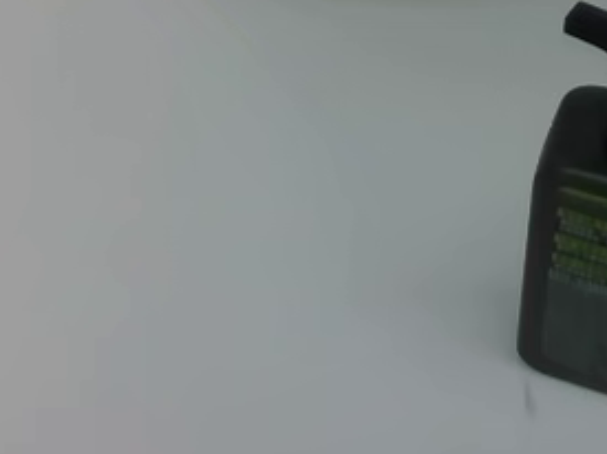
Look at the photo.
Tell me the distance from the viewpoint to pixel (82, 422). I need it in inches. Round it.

17

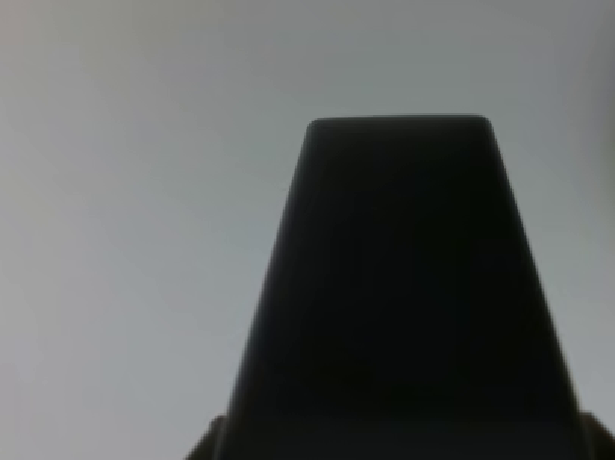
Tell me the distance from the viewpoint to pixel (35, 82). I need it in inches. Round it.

10

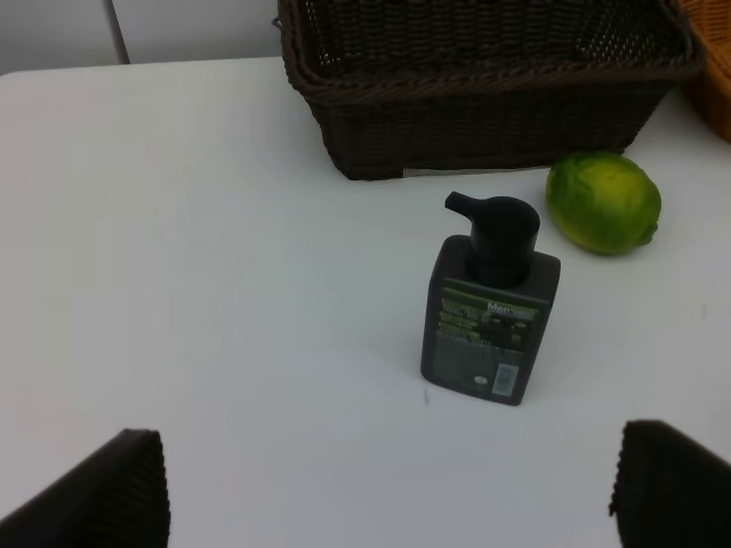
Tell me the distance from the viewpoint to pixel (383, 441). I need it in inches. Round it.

16

